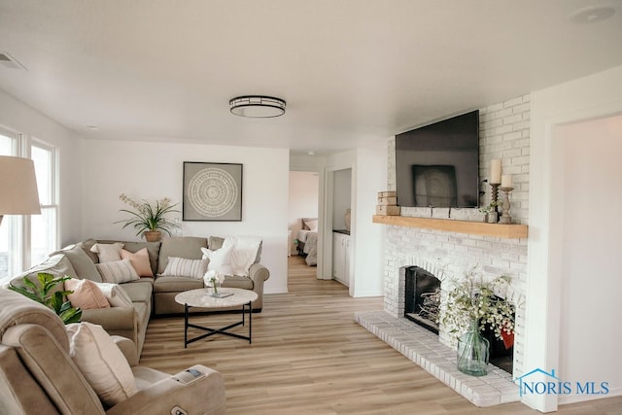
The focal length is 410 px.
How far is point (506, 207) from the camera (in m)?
3.24
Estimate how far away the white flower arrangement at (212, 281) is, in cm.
427.3
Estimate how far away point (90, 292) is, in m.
3.14
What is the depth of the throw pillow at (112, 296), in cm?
333.8
